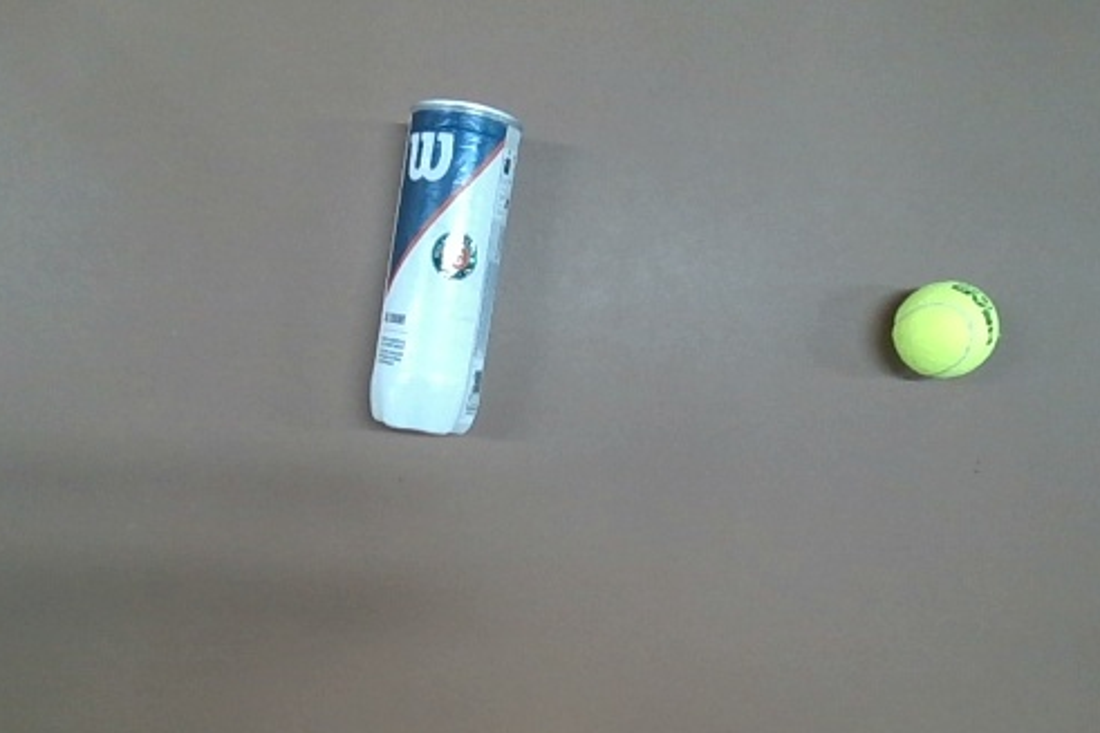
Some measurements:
In this picture, the ball near (946,323) is positioned, with respect to the can near (462,144), to the right.
The vertical direction in the picture that takes the can near (462,144) to the ball near (946,323) is down.
